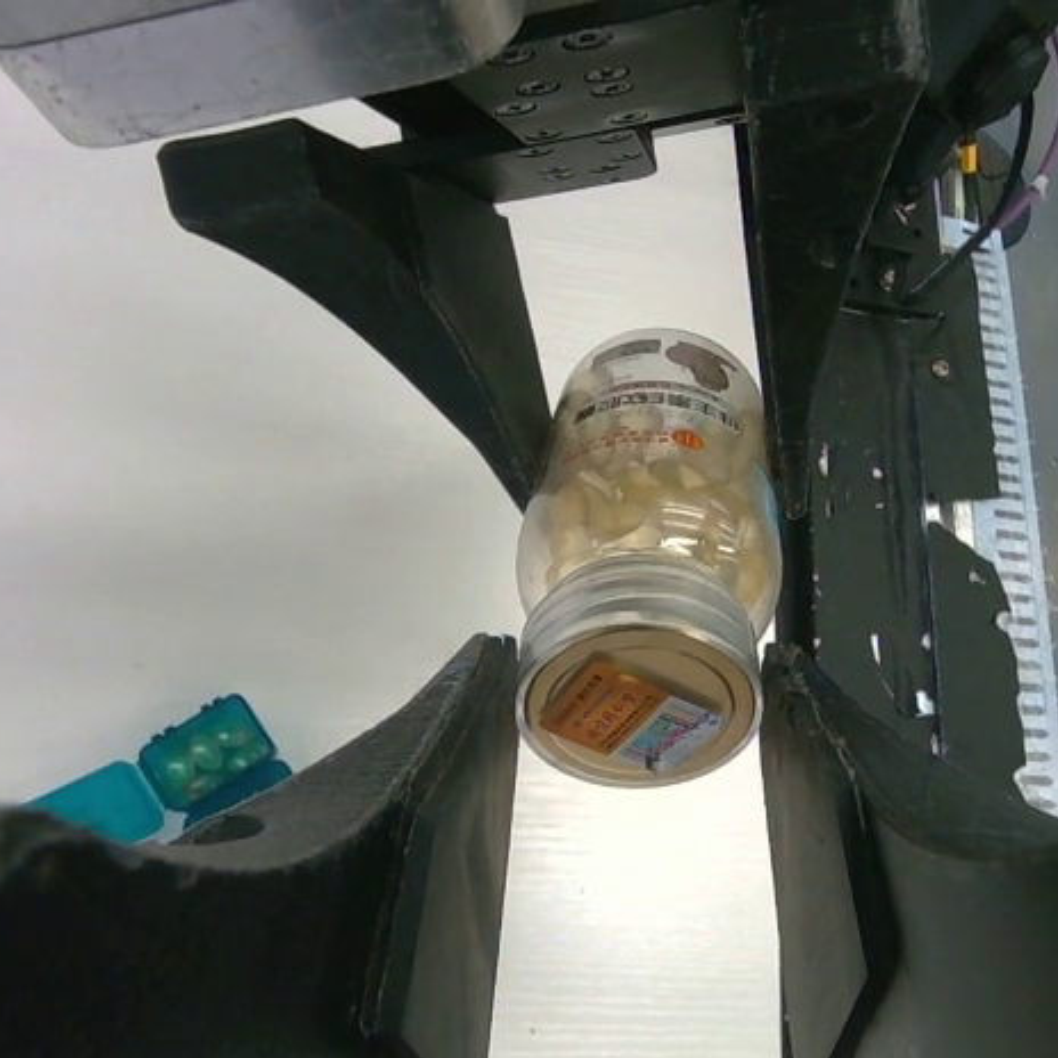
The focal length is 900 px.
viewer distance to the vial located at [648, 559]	145 millimeters
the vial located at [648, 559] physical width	49 millimeters
